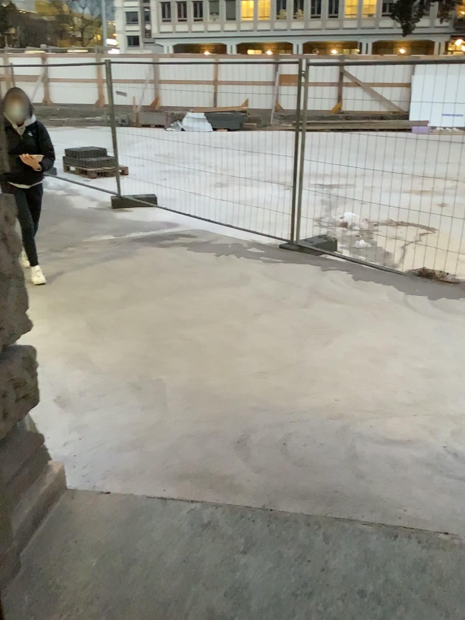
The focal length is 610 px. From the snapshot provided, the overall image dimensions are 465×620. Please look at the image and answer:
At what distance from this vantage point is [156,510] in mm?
2159

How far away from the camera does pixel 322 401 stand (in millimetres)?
3028

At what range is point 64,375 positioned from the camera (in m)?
3.37

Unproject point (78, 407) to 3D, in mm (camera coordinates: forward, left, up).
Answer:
(2991, 753, -477)

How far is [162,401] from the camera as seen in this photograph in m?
3.05

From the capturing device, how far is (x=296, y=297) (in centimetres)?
473

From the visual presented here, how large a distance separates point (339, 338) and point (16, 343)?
2.32 meters

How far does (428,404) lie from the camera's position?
117 inches

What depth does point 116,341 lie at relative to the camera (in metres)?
3.91

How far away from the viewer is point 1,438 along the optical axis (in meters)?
1.92

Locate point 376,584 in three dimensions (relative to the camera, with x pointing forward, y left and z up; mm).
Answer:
(1814, -435, -826)

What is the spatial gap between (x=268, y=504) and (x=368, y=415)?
0.88m

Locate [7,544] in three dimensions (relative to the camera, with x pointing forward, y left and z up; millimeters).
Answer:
(1532, 566, -590)

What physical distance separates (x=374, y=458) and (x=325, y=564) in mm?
702

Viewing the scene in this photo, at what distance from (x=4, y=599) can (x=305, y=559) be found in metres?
0.89

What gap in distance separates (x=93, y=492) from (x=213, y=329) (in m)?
1.94

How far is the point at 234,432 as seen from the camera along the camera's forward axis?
2.72m
